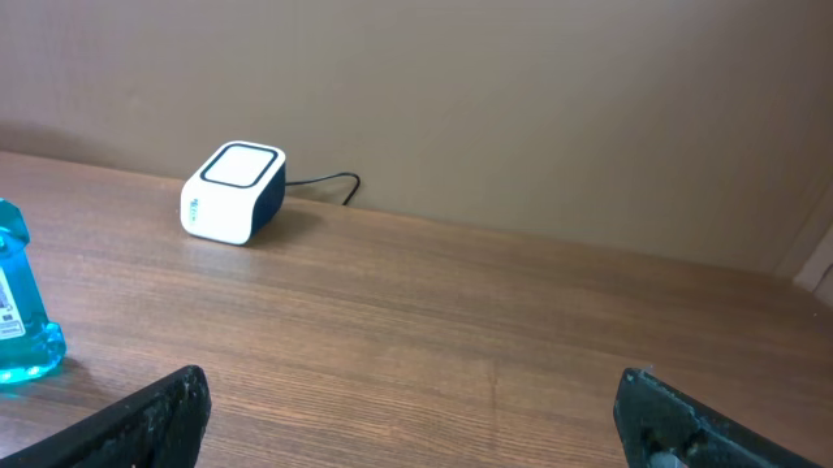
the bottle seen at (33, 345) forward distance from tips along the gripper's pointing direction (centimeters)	15.4
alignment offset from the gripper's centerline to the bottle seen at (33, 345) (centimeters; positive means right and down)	-26.0, 11.7
